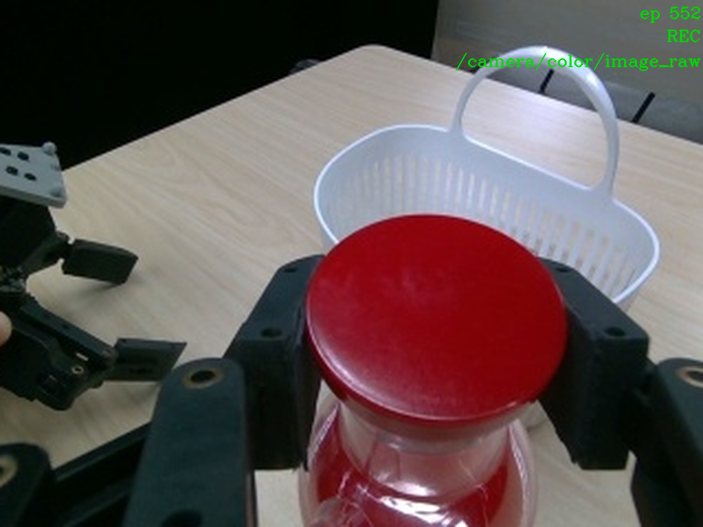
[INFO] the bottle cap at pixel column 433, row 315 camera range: 70 millimeters
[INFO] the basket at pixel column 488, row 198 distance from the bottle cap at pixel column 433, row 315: 214 millimeters
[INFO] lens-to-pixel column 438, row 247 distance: 79 millimeters
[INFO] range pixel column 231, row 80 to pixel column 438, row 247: 1234 millimeters
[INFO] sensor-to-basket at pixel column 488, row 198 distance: 269 millimeters
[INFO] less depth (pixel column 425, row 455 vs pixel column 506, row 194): pixel column 425, row 455
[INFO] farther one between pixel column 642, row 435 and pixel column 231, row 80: pixel column 231, row 80
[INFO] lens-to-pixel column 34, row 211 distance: 223 millimeters
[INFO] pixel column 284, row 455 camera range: 76 millimeters
